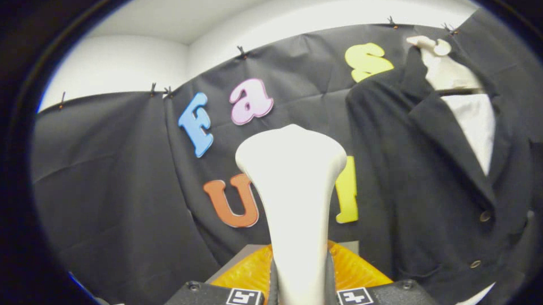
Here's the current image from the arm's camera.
> Can you measure the spot at pixel x=179, y=121 to the dark jacket at x=424, y=189?
A: 1.90 metres B: 0.29 metres C: 0.55 metres D: 1.02 metres
D
> Can you measure the spot at pixel x=309, y=258 to the spot at pixel x=233, y=40?
A: 1.08 metres B: 0.13 metres C: 0.27 metres D: 0.54 metres
A
> Can you measure the spot at pixel x=434, y=81 to the spot at pixel x=222, y=170?
A: 1.43 metres B: 0.81 metres
B
> Can you measure the spot at pixel x=270, y=84 to the spot at pixel x=218, y=243?
A: 1.40 metres B: 0.93 metres
B
> The dark jacket at x=424, y=189 vs the spot at pixel x=233, y=40: is the first one nearer the camera?
A: Yes B: No
A
> What's the camera depth reading for the spot at pixel x=218, y=243?
A: 0.39 metres B: 0.18 metres C: 0.08 metres D: 0.85 metres
D
